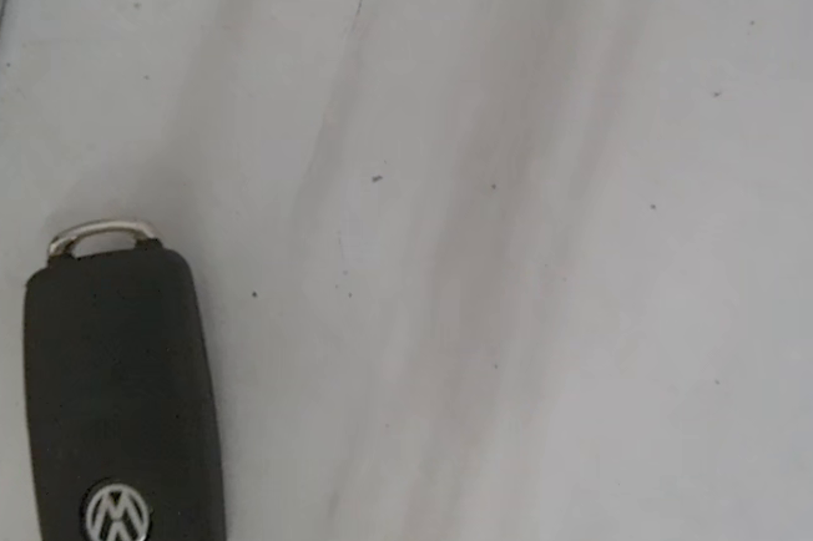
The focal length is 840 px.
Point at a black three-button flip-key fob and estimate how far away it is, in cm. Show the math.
Location: (119, 387)
Edge pixels: (28, 429), (213, 410)
Size in the image = √((213 - 28)² + (429 - 410)²) = 186 px
Real size ≈ 3.5 cm
Distance = focal length · real size / size in the image = 840 · 3.5 / 186 = 15.8 cm
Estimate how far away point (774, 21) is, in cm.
16.5
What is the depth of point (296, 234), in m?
0.17
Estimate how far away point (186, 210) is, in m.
0.17
